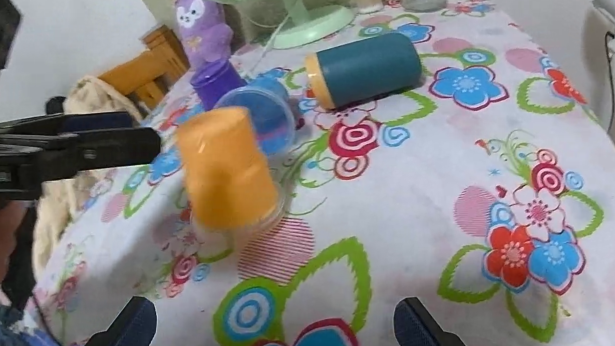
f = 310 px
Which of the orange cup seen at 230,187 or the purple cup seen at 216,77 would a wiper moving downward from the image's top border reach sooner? The purple cup
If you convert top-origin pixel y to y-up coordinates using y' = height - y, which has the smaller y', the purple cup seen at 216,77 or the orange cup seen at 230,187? The orange cup
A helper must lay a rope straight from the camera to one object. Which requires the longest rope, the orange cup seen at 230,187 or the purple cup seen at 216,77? The purple cup
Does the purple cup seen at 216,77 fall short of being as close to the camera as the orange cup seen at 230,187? Yes
